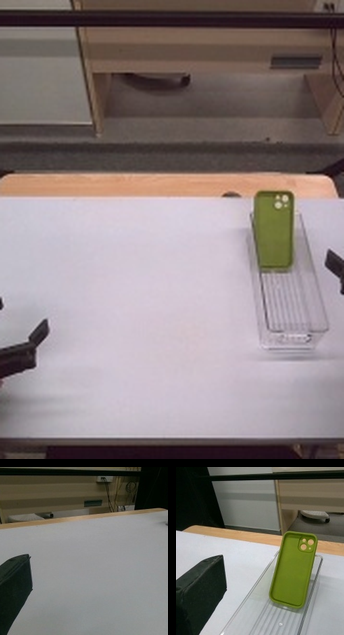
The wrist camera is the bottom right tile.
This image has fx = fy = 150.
depth reading for the green phone case at column 293, row 570	30.8 cm.
the surface at column 275, row 515 depth estimate	161.2 cm.
the surface at column 198, row 555 z-depth	52.0 cm.
shallower of the surface at column 288, row 512 and the surface at column 307, row 571	The surface at column 307, row 571.
farther from lens, the surface at column 243, row 609 or the surface at column 333, row 540	The surface at column 333, row 540.
the surface at column 260, row 484 z distance from camera	148.6 cm.
